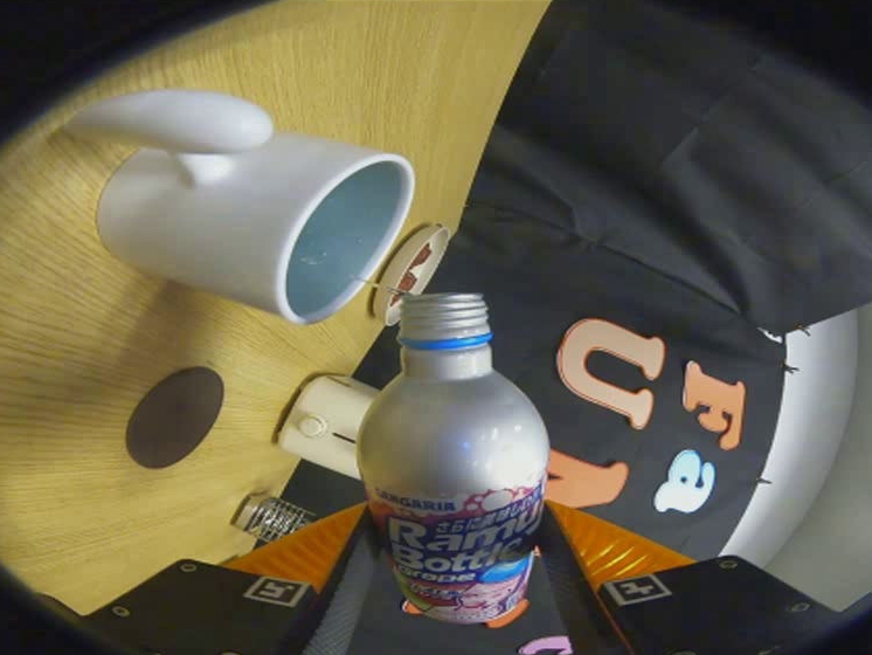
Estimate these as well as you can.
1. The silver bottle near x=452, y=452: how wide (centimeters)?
About 5.9 centimeters, judging by the image.
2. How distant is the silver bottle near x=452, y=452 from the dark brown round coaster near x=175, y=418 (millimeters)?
The distance is about 210 millimeters.
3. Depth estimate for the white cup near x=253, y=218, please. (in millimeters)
Its depth is about 79 millimeters.
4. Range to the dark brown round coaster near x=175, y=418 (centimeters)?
Roughly 20.5 centimeters from the viewpoint.
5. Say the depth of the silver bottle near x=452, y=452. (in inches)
About 4.0 inches from the camera.
